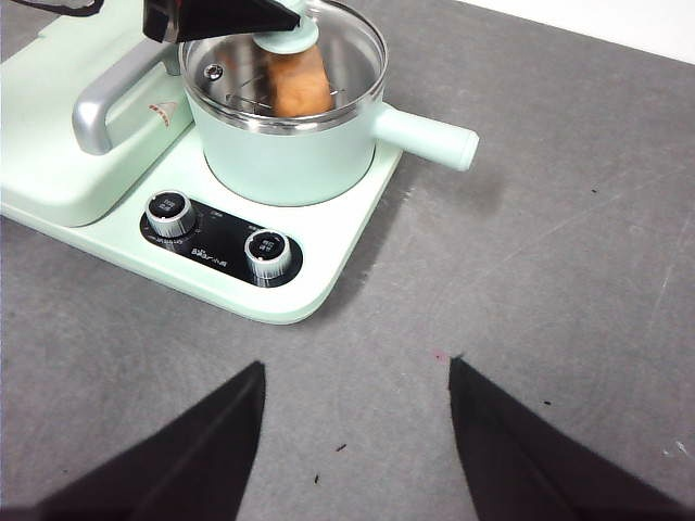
<question>Name the horizontal side of the gripper, as seen in the picture, where the lid near 339,43 is.</question>
<answer>left</answer>
<question>Does the distance from the fingertips to the orange-brown potato near 299,85, in a straight line, come to more than 6 inches? (Y/N)</question>
<answer>Y.</answer>
<question>Lateral avoidance of the steamer near 285,145: which direction should the gripper move?</question>
<answer>right</answer>
